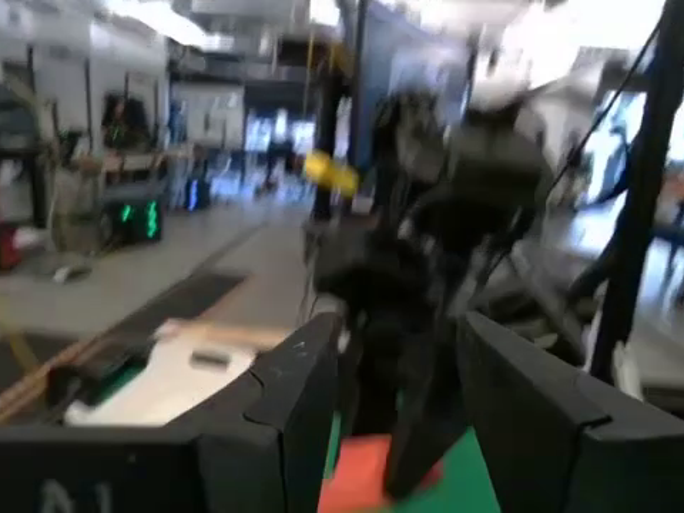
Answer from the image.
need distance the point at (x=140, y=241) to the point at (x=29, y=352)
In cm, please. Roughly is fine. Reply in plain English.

I get 212 cm.

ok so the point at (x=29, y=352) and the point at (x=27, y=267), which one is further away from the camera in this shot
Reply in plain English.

It's the point at (x=27, y=267).

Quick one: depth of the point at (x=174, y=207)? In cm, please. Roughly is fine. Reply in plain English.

523 cm.

